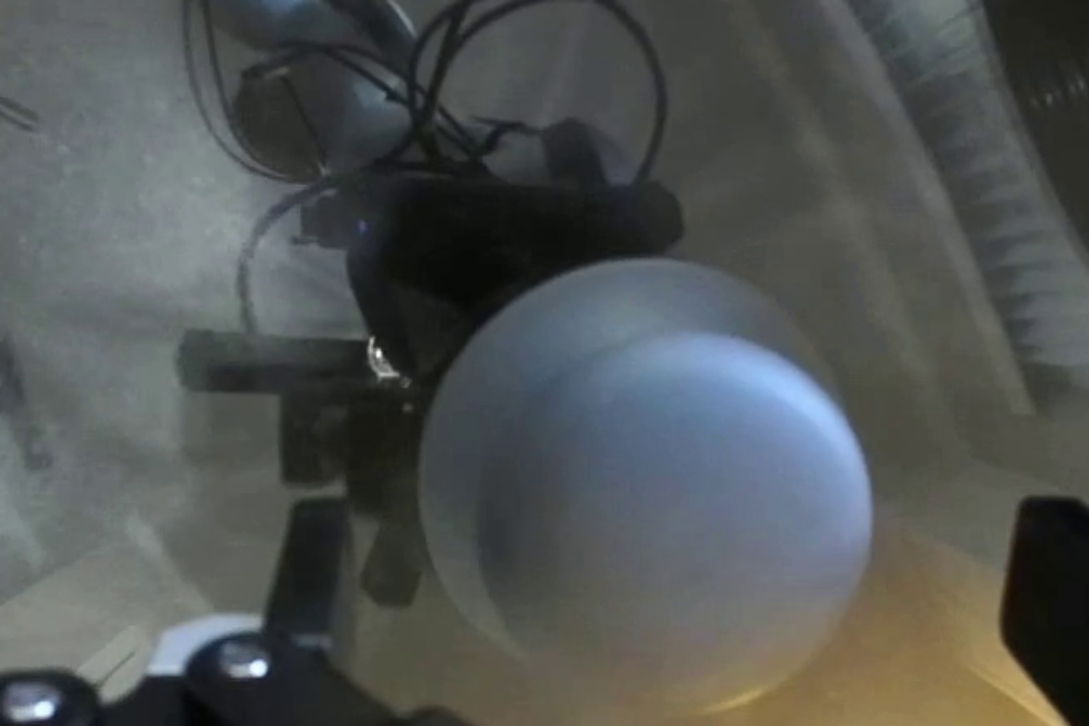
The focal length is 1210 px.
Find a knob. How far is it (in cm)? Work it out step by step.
Pixel: (675, 502)
Opposite edges: (533, 287), (747, 699)
Span in the image = √((747 − 533)² + (699 − 287)²) = 464 px
Physical span ≈ 6.2 cm
Depth = focal length × physical span ÷ span in the image = 1210 × 6.2 ÷ 464 = 16.2 cm
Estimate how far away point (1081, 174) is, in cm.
20.2
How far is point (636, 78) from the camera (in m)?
0.20
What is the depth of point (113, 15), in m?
0.19
